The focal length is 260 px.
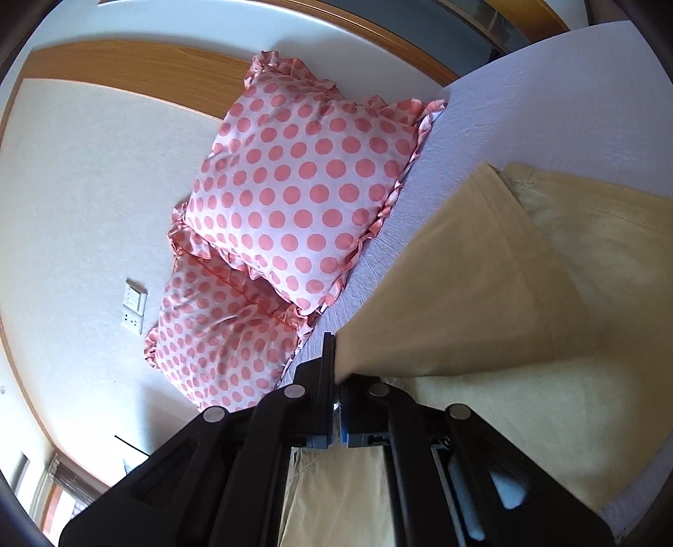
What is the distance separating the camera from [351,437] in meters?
0.067

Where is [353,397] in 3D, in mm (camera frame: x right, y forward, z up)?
(6, 83, -43)

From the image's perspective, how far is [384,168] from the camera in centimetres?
35.3

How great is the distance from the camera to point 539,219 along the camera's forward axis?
11.7 cm

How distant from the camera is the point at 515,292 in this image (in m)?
0.114

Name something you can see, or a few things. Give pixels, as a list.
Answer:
- sheet (567, 93)
- pants (475, 294)

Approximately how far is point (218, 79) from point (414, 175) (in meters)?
0.514

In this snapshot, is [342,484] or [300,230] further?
[300,230]

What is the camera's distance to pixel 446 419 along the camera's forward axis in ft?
0.213

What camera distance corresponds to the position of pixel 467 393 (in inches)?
4.70

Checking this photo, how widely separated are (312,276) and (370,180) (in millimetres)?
173

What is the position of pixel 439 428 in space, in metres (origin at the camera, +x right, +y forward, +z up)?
(0.032, 0.066, -0.048)

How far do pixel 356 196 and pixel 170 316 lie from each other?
0.532 m

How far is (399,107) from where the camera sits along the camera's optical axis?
38.9 cm

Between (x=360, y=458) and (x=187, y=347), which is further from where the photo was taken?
(x=187, y=347)

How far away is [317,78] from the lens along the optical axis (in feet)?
1.517

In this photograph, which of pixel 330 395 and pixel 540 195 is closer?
pixel 330 395

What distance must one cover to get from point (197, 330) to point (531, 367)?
623mm
